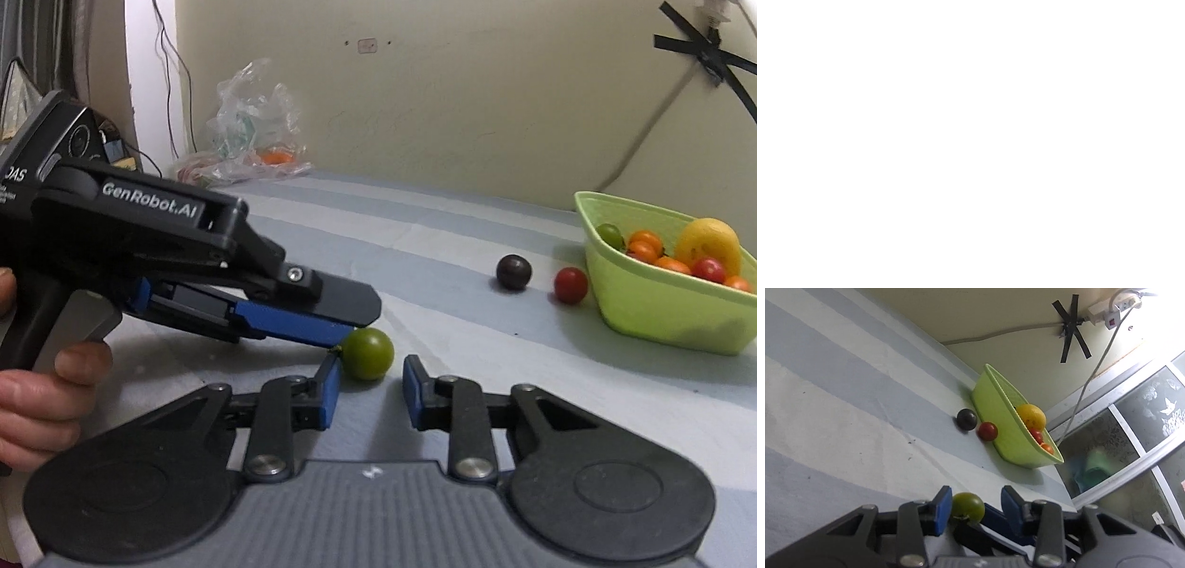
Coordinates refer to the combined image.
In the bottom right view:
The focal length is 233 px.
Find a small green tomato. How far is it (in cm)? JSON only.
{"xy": [968, 507], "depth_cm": 16.0}
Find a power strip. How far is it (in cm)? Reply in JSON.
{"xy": [1112, 311], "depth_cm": 41.3}
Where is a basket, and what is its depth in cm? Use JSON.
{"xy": [999, 416], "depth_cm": 32.1}
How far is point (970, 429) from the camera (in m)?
0.28
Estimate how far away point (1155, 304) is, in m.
0.49
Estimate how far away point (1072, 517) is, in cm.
9.4
